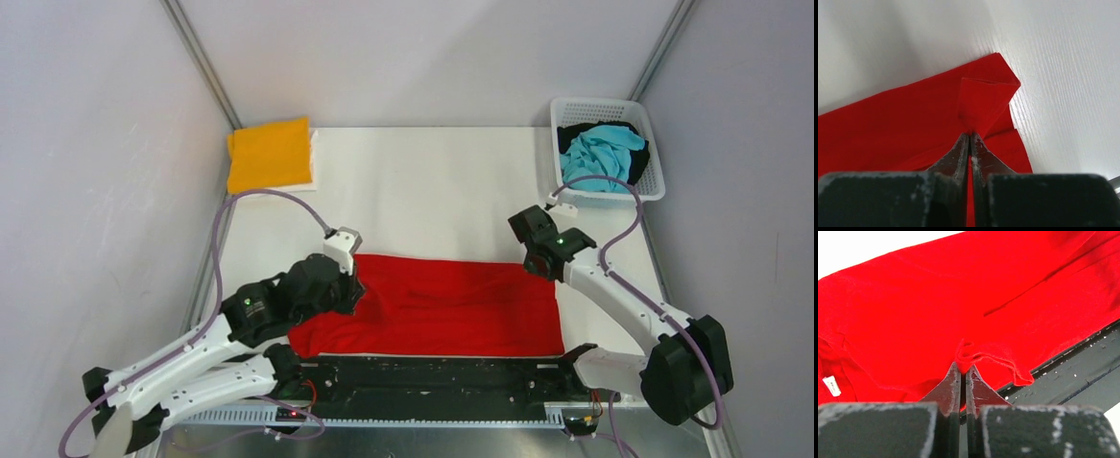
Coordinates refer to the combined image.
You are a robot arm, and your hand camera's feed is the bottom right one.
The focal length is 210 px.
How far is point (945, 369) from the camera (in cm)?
30.7
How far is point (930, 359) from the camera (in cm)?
30.6
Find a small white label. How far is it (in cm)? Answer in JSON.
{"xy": [831, 386], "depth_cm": 27.2}
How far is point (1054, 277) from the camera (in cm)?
35.4
